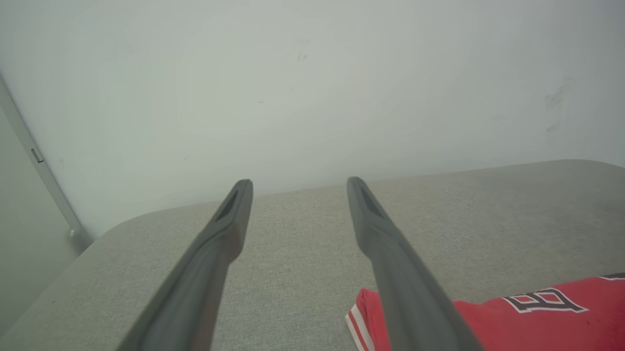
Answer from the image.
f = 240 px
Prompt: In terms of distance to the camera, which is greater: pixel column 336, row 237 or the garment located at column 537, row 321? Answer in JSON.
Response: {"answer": "pixel column 336, row 237"}

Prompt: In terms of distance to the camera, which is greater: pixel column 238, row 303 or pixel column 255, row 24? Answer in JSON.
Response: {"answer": "pixel column 255, row 24"}

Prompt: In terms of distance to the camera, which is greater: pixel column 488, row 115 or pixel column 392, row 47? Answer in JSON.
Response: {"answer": "pixel column 488, row 115"}

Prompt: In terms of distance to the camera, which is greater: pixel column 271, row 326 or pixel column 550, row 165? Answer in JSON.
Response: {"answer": "pixel column 550, row 165"}

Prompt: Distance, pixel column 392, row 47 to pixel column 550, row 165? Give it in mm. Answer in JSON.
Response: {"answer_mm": 426}

